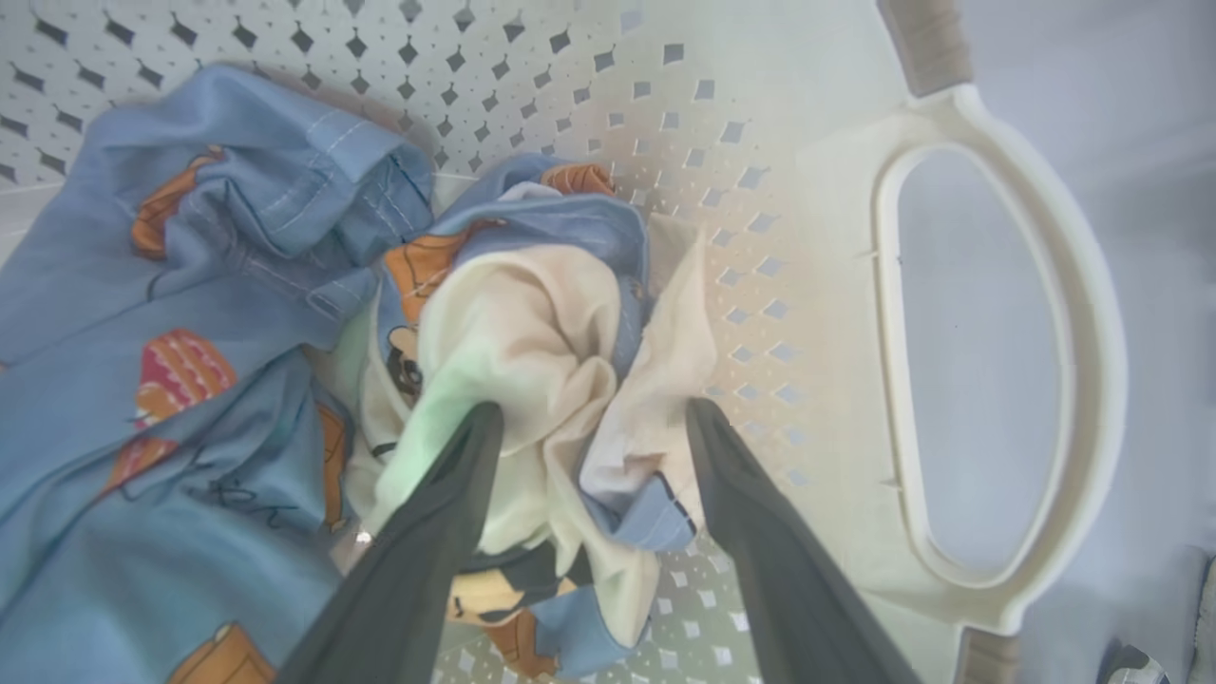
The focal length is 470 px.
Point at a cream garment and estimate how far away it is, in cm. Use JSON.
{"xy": [521, 314], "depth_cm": 9.2}
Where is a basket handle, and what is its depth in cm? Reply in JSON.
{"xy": [947, 122], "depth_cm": 9.3}
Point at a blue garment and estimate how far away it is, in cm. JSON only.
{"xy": [166, 563], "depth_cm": 8.7}
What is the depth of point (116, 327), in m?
0.087
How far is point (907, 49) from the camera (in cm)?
9.2
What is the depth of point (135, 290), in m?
0.094
